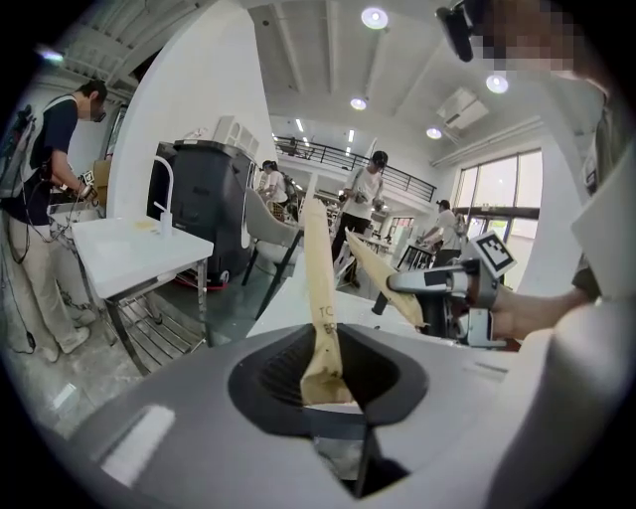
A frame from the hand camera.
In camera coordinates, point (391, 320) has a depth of four hundred eighty millimetres.
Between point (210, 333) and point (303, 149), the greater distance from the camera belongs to point (303, 149).
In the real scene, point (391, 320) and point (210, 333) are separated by nine hundred forty-three millimetres, point to point.
